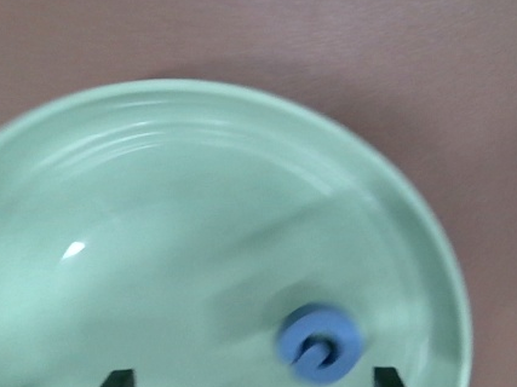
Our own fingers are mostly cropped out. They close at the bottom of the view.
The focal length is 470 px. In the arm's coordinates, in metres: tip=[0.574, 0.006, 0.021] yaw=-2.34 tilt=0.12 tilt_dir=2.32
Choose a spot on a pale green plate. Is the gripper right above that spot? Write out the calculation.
Pale green plate: pixel (143, 226)
Spot straight below the gripper: (257, 348)
Error right in the image: about -0.041 m
Error up in the image: about 0.051 m
Image right, in the arm's axes = (cos(yaw), sin(yaw)) = (cos(-2.34), sin(-2.34)) = (-0.696, -0.718)
Image up, in the arm's axes = (-sin(yaw), cos(yaw)) = (0.718, -0.696)
Move = error right * image right + error up * image up = -0.041 * (-0.696, -0.718) + 0.051 * (0.718, -0.696) = (0.065, -0.006) m
Target = tip + move = (0.574, 0.006) + (0.065, -0.006) = (0.639, 0.000) m
Length of the move = sqrt(0.065^2 + (-0.006)^2) = 0.065 m
Lined up (within 0.02 m)? 0.065 >= 0.02, so no
